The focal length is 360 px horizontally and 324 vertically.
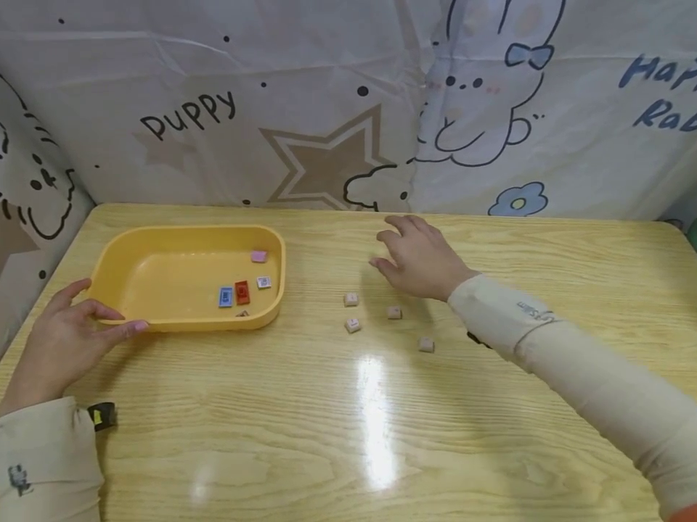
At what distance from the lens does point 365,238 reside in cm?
58.6

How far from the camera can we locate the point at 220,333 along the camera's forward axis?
1.568 ft

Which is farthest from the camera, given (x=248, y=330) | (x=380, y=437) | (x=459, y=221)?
(x=459, y=221)

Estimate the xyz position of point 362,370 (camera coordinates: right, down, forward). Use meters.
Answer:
(0.018, 0.154, 0.458)

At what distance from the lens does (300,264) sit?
0.551 m

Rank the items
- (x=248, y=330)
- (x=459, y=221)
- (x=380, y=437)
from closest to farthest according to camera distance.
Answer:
(x=380, y=437) → (x=248, y=330) → (x=459, y=221)

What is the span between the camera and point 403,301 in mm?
522

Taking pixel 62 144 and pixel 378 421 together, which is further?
pixel 62 144

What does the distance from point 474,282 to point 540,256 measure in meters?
0.297

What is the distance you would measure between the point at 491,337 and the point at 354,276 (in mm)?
243

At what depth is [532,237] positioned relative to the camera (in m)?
0.608

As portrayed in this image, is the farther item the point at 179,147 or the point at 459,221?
the point at 459,221

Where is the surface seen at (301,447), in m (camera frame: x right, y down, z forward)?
(-0.053, 0.232, 0.402)

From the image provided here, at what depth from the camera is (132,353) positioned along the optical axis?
0.450 metres

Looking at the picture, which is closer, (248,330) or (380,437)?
(380,437)

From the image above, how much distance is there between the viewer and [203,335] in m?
0.474

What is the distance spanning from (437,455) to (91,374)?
0.420 m

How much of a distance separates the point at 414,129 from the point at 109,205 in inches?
20.24

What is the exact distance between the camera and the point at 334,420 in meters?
0.423

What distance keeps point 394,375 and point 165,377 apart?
28.6 cm

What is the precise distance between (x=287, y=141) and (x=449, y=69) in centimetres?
22.7

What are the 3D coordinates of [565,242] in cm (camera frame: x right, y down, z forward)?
(35.3, -3.3, 60.5)

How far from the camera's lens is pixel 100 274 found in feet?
1.645
